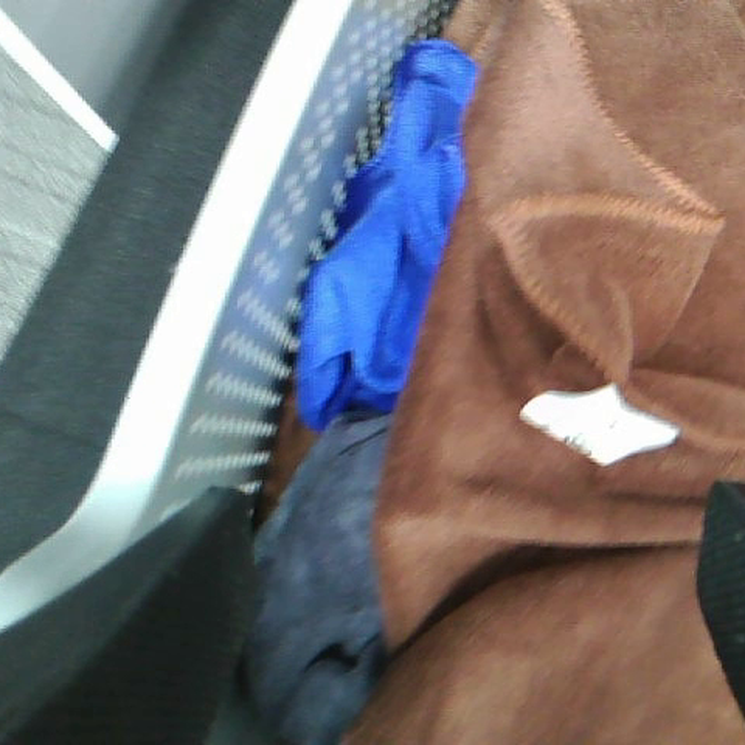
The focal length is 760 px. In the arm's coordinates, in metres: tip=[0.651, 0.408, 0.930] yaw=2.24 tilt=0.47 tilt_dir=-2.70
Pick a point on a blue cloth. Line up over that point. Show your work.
Blue cloth: pixel (379, 264)
Spot straight below the gripper: (427, 481)
Offset right in the image: about -0.015 m
Offset up in the image: about 0.069 m
Image right, in the arm's axes = (cos(yaw), sin(yaw)) = (cos(2.24), sin(2.24)) = (-0.620, 0.784)
Image up, in the arm's axes = (-sin(yaw), cos(yaw)) = (-0.784, -0.620)
Move = offset right * image right + offset up * image up = -0.015 * (-0.620, 0.784) + 0.069 * (-0.784, -0.620) = (-0.045, -0.055) m
Target = tip + move = (0.651, 0.408) + (-0.045, -0.055) = (0.606, 0.353) m
Length of the move = sqrt((-0.045)^2 + (-0.055)^2) = 0.071 m
Lined up before the move (within 0.02 m)? 0.071 >= 0.02, so no
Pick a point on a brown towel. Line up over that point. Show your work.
Brown towel: pixel (602, 390)
Spot straight below the gripper: (427, 481)
Offset right in the image: about 0.037 m
Offset up in the image: about 0.026 m
Image right, in the arm's axes = (cos(yaw), sin(yaw)) = (cos(2.24), sin(2.24)) = (-0.620, 0.784)
Image up, in the arm's axes = (-sin(yaw), cos(yaw)) = (-0.784, -0.620)
Move = offset right * image right + offset up * image up = 0.037 * (-0.620, 0.784) + 0.026 * (-0.784, -0.620) = (-0.043, 0.013) m
Target = tip + move = (0.651, 0.408) + (-0.043, 0.013) = (0.608, 0.421) m
Length of the move = sqrt((-0.043)^2 + 0.013^2) = 0.045 m
Lined up before the move (within 0.02 m)? 0.045 >= 0.02, so no
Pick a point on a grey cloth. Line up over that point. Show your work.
Grey cloth: pixel (314, 590)
Spot straight below the gripper: (427, 481)
Offset right in the image: about -0.033 m
Offset up in the image: about -0.039 m
Image right, in the arm's axes = (cos(yaw), sin(yaw)) = (cos(2.24), sin(2.24)) = (-0.620, 0.784)
Image up, in the arm's axes = (-sin(yaw), cos(yaw)) = (-0.784, -0.620)
Move = offset right * image right + offset up * image up = -0.033 * (-0.620, 0.784) + (-0.039) * (-0.784, -0.620) = (0.051, -0.002) m
Target = tip + move = (0.651, 0.408) + (0.051, -0.002) = (0.702, 0.406) m
Length of the move = sqrt(0.051^2 + (-0.002)^2) = 0.051 m
Lined up before the move (within 0.02 m)? 0.051 >= 0.02, so no
